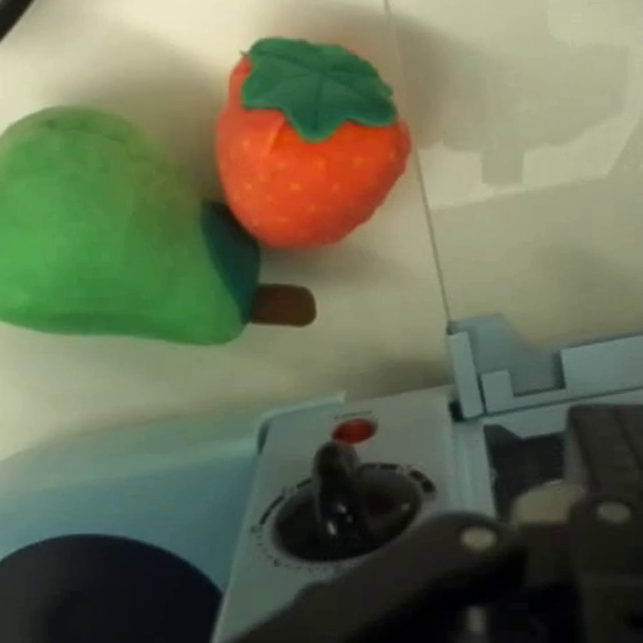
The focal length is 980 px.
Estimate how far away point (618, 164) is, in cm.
29.6
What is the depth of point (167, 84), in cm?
28.4
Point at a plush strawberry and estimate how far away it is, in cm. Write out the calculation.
Location: (312, 135)
Edge pixels: (314, 43), (314, 245)
Apparent size = 245 − 43 = 202 px
True size ≈ 5.3 cm
Depth = focal length × true size ÷ apparent size = 980 × 5.3 ÷ 202 = 25.7 cm
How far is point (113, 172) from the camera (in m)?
0.248
